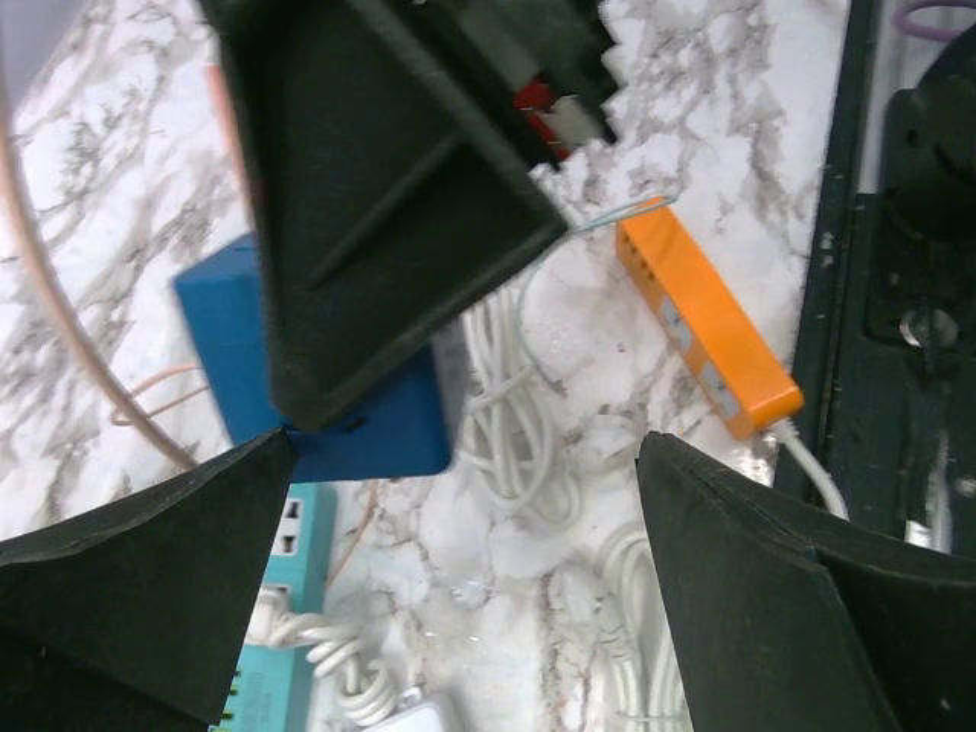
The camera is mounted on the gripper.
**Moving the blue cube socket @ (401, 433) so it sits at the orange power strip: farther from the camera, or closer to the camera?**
farther

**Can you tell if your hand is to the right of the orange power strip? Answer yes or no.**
no

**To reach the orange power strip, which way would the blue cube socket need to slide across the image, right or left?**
right

